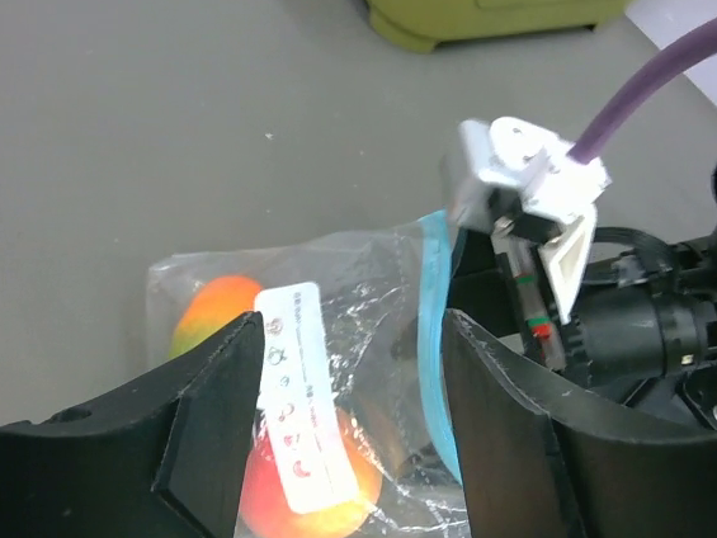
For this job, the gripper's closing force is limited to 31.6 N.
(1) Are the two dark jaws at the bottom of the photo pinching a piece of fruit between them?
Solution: No, no fruit is pinched
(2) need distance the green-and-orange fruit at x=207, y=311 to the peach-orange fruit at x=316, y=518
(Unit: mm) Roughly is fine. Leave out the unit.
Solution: 128
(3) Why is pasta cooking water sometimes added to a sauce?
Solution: The starch in the water helps thicken the sauce and makes it cling to the pasta.
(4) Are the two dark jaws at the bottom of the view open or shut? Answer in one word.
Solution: Open
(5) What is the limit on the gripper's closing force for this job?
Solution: The closing force is limited to 31.6 N.
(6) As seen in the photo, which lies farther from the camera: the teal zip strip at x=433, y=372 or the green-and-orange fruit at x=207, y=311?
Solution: green-and-orange fruit
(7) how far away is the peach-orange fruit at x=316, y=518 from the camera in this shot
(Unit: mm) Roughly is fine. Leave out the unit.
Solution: 240
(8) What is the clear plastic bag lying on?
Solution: A grey surface
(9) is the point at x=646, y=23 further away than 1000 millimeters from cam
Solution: no
